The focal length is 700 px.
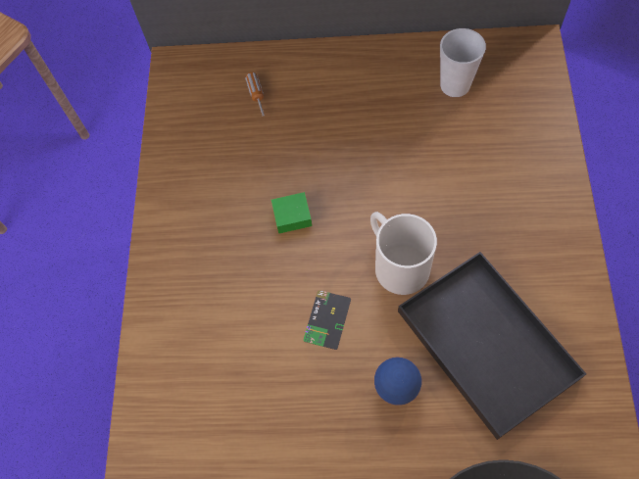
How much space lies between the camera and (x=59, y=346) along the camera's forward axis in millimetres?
1887

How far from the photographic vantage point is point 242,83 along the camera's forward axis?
4.185 feet

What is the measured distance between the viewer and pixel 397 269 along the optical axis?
1.003m

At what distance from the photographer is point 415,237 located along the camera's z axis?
1080mm

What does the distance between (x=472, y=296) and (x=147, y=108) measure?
2.163 feet

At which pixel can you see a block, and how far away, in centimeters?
[291,213], 112.7 centimeters

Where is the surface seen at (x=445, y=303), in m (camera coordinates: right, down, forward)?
(0.191, 0.097, 1.073)

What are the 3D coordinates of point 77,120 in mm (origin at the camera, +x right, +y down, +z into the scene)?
(-722, -355, 2093)

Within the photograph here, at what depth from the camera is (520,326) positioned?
105.1cm

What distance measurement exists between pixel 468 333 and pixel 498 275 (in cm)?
9.8

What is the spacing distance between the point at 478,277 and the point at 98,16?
1.831m

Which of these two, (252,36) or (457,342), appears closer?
(457,342)

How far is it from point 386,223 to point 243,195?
27.6 centimetres

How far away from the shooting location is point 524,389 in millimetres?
1011

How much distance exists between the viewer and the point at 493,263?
3.606ft

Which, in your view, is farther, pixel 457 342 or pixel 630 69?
pixel 630 69

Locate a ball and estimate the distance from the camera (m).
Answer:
(398, 381), 0.962 m

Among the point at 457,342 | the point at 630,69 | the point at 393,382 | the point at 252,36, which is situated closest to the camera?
the point at 393,382

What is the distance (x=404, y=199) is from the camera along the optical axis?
1.156 meters

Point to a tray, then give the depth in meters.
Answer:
(490,344), 1.042 meters

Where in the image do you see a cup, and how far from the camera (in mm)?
[460,51], 1209 mm
